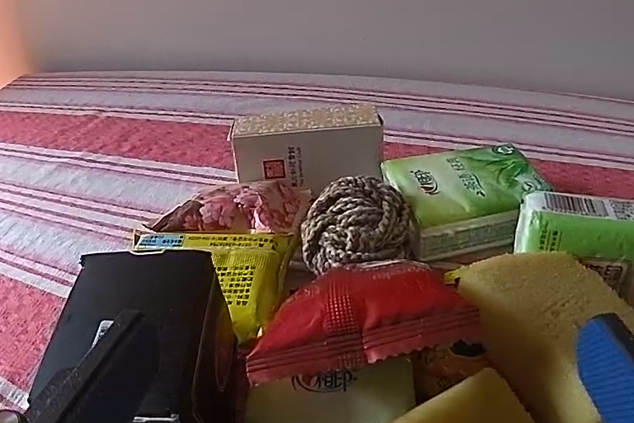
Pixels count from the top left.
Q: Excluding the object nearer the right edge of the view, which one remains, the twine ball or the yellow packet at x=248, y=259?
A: the yellow packet
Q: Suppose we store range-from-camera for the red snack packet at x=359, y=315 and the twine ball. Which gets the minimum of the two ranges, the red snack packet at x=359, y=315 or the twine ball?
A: the red snack packet
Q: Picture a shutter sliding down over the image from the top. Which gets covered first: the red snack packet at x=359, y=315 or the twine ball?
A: the twine ball
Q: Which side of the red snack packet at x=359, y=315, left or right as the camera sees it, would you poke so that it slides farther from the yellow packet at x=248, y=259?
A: left
